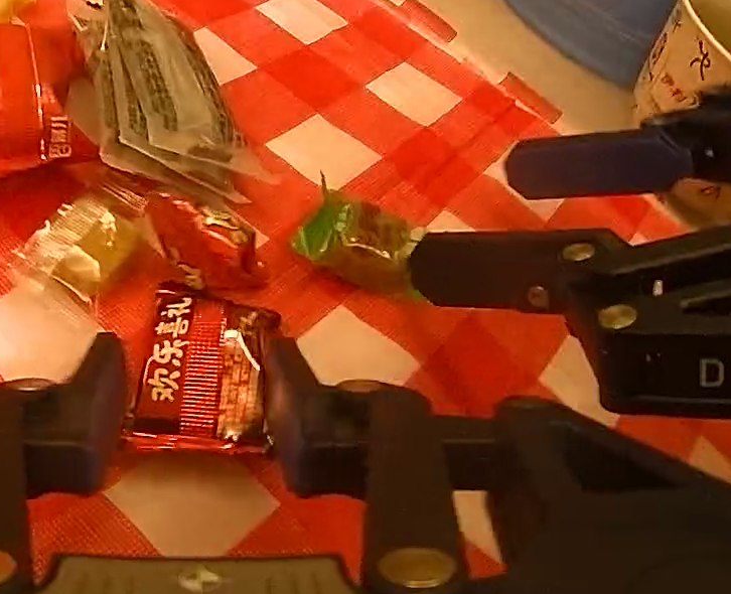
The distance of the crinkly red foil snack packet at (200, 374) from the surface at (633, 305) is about 9.2cm.
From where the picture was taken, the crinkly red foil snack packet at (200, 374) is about 16.2cm away.
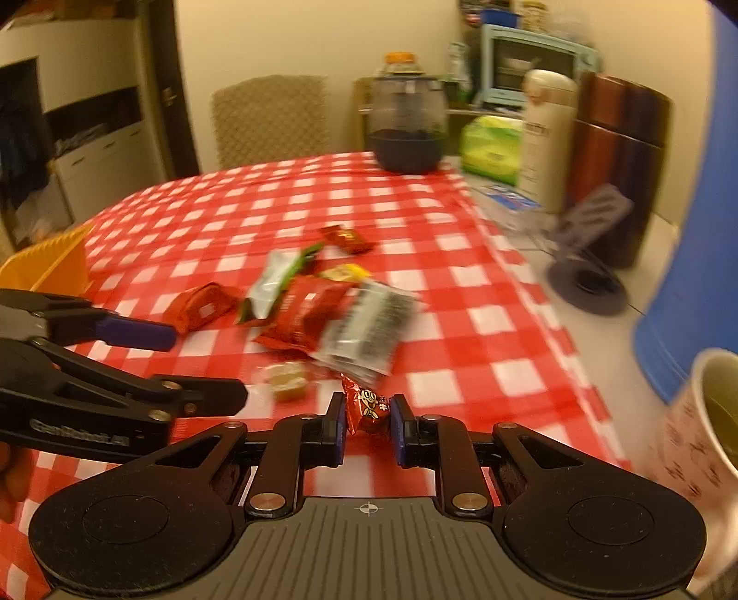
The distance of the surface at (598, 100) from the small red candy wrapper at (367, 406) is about 34.4cm.
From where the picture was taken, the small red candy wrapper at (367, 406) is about 13.3cm away.
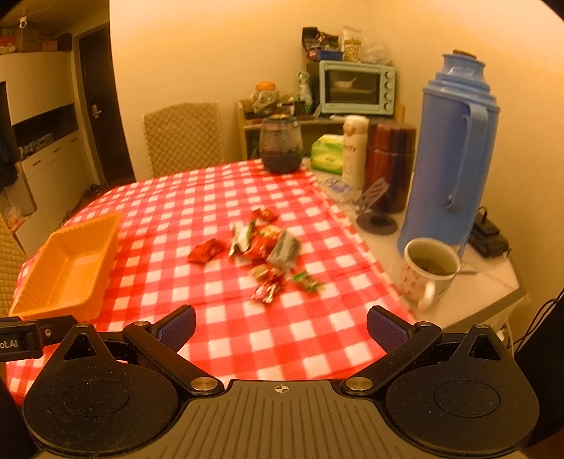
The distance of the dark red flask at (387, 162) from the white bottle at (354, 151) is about 12.1cm.
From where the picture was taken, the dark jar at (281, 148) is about 70.8cm away.
